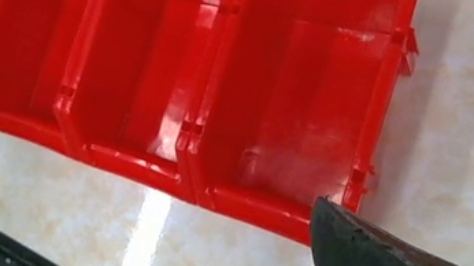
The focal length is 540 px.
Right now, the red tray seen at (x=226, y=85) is 9.6 in from the gripper tips.
